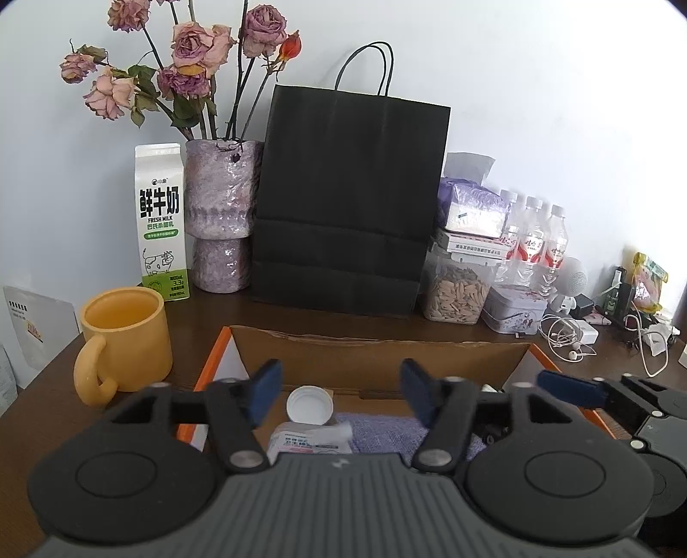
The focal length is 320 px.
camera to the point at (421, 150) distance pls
Approximately 399mm.
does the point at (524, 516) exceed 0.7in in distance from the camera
Yes
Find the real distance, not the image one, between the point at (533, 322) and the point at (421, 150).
Roughly 339mm.
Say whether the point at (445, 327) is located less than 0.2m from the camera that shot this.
No
